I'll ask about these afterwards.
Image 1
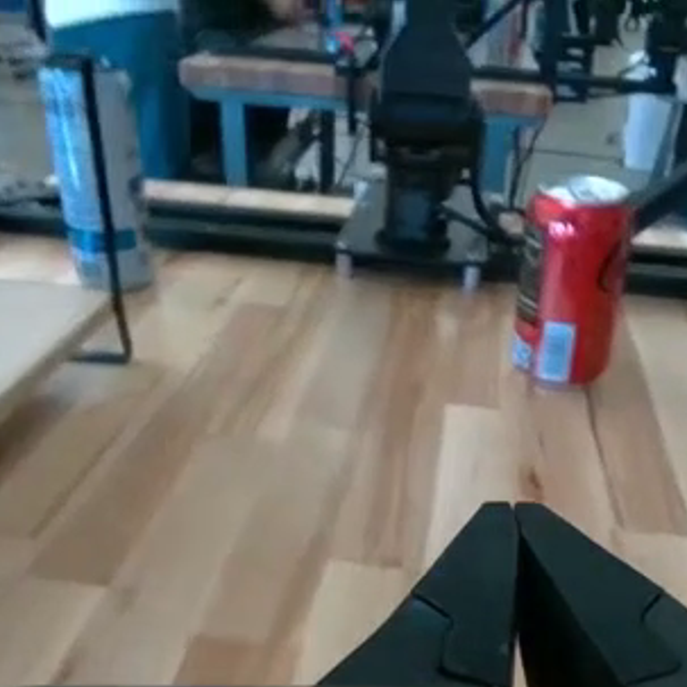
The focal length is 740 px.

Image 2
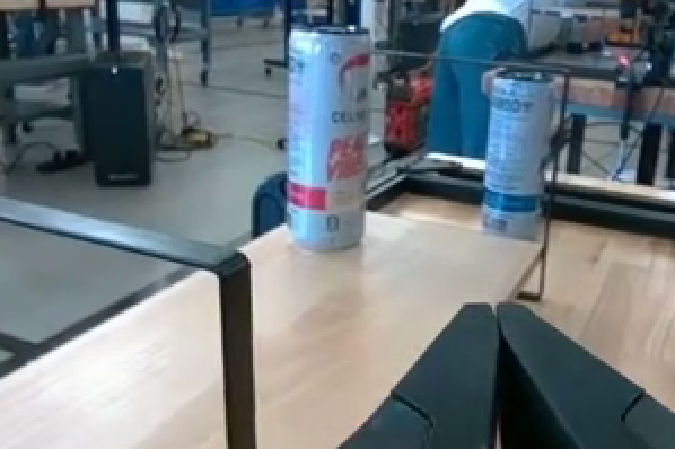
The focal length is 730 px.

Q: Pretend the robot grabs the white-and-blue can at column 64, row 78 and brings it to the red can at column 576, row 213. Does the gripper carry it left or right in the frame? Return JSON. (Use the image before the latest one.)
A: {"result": "right"}
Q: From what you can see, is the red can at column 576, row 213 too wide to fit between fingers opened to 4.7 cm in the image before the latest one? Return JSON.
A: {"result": true}
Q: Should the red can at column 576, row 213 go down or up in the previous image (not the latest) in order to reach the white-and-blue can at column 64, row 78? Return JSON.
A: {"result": "up"}
